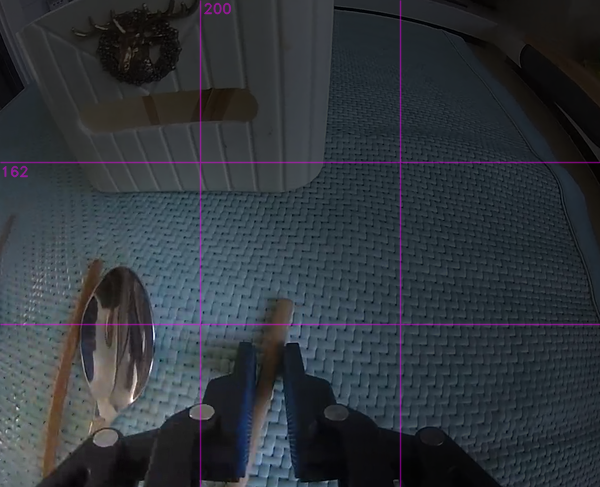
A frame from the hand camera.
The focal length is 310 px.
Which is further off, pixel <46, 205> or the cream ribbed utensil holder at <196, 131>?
pixel <46, 205>
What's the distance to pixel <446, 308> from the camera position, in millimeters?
137 millimetres
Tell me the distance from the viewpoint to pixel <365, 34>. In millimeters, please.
361 millimetres
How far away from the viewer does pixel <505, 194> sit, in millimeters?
186 millimetres
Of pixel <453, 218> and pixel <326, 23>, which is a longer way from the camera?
pixel <453, 218>
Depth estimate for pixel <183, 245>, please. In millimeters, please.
152 millimetres
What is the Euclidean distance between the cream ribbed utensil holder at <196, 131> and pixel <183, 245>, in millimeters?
58 millimetres
